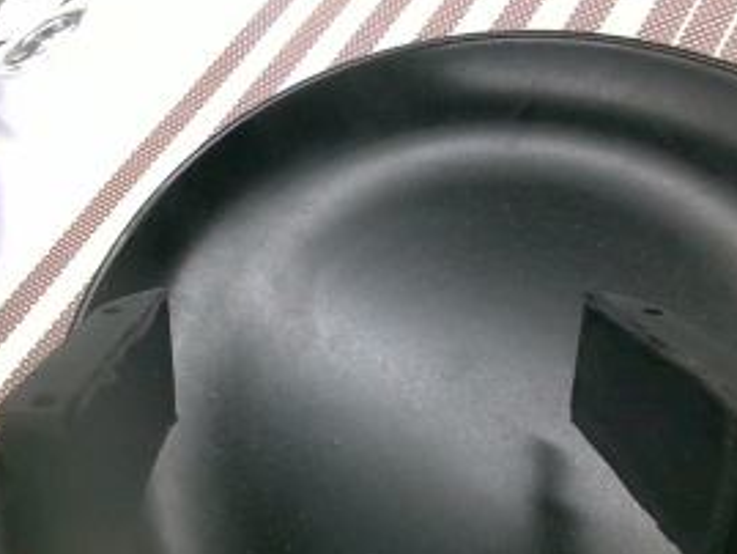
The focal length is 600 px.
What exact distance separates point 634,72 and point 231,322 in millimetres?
129

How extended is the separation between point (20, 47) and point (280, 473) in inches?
8.88

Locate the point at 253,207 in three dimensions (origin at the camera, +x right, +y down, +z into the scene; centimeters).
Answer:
(-3.5, -2.1, 17.6)

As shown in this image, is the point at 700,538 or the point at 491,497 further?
the point at 491,497

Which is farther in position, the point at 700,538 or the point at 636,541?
the point at 636,541

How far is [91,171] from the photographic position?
0.700 ft

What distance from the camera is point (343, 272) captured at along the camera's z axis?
170mm

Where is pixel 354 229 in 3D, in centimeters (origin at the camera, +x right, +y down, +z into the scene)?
(-0.4, -1.4, 17.5)

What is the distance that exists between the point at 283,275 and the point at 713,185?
0.116 m

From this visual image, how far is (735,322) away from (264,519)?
0.122 metres

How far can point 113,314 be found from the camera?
89 millimetres

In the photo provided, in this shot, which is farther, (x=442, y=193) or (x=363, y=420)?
(x=442, y=193)

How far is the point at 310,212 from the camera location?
178 mm

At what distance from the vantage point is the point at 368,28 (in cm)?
22.6

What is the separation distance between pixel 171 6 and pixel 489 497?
0.758ft

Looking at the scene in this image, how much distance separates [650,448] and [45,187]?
213 millimetres

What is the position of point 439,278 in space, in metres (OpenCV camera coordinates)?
(0.019, 0.000, 0.166)

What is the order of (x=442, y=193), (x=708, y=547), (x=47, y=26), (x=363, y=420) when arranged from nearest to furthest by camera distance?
1. (x=708, y=547)
2. (x=363, y=420)
3. (x=442, y=193)
4. (x=47, y=26)

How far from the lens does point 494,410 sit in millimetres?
148

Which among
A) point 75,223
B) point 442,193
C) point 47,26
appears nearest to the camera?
point 442,193

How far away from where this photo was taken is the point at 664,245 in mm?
159

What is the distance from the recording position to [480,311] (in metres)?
0.160

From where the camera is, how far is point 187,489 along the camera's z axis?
0.144 metres
